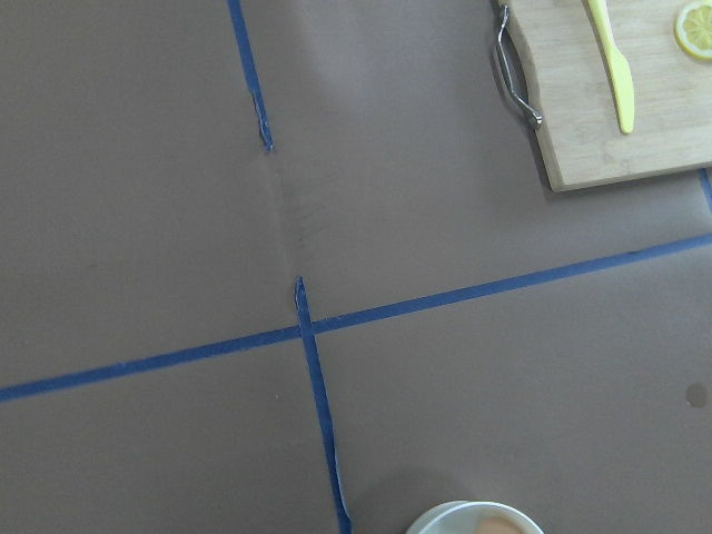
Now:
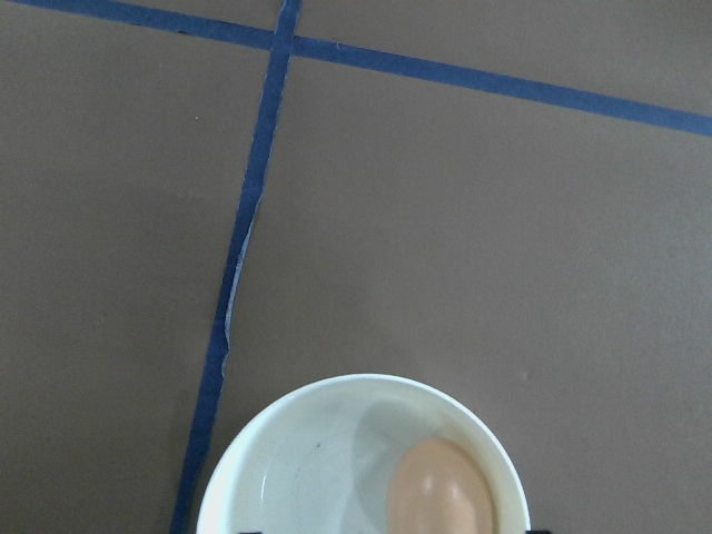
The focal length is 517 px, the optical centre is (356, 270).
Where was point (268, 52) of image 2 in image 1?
[301, 339]
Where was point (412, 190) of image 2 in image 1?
[413, 383]
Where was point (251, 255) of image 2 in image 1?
[341, 462]
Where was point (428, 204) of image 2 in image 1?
[424, 386]
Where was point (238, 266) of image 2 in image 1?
[337, 472]
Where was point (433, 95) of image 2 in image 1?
[401, 323]
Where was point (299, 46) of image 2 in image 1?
[317, 327]
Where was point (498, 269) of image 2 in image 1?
[475, 406]
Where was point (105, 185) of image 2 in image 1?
[239, 462]
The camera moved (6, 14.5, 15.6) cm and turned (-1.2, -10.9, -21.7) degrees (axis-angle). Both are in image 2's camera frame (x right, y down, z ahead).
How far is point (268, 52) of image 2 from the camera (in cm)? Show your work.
In image 1: (301, 339)
Lens distortion: small
Without the rotation = (301, 339) rotated by (1.2, 10.9, 21.7) degrees = (378, 321)
Disparity in y = 321 - 52 = 269 px
Pixels from centre = 321 - 270 = 51 px
Depth = (focal length · move down - pixels from centre · move ahead) / disparity = (517 · 14.5 - 51 · 15.6) / 269 = (7496.5 - 795.6) / 269 = 6700.9 / 269 = 24.9 cm
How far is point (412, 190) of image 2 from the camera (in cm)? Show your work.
In image 1: (413, 383)
Lens distortion: small
Without the rotation = (413, 383) rotated by (1.2, 10.9, 21.7) degrees = (467, 407)
Disparity in y = 407 - 190 = 217 px
Pixels from centre = 407 - 270 = 137 px
Depth = (focal length · move down - pixels from centre · move ahead) / disparity = (517 · 14.5 - 137 · 15.6) / 217 = (7496.5 - 2137.2) / 217 = 5359.3 / 217 = 24.7 cm
